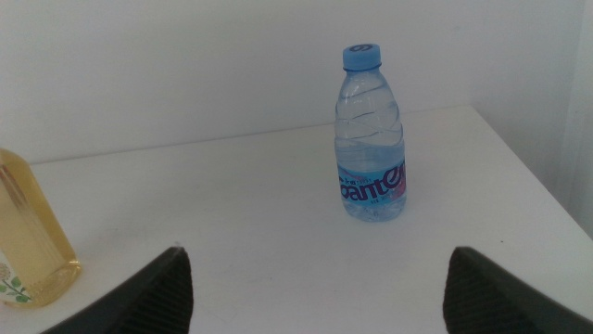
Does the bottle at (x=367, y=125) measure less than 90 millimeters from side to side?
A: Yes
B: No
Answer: A: Yes
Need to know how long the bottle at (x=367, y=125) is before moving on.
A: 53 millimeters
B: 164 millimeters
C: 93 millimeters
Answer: B: 164 millimeters
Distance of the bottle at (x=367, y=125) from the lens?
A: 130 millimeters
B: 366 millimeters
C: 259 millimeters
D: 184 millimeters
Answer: B: 366 millimeters
